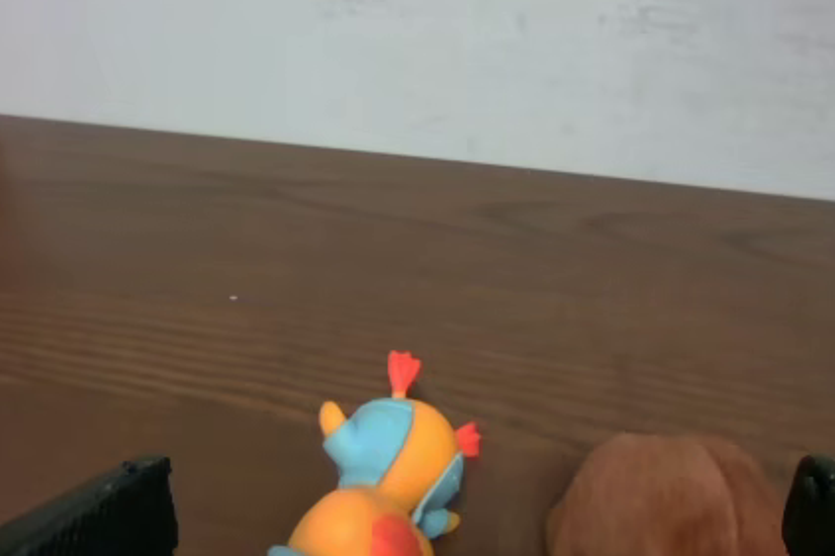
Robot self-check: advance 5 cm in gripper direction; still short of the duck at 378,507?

Yep

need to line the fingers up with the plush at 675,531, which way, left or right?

right

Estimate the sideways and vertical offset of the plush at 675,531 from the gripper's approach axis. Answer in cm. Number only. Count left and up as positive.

-6.0, -7.9

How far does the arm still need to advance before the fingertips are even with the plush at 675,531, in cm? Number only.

6.3

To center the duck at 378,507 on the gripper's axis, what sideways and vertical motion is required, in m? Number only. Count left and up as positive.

0.033, -0.106

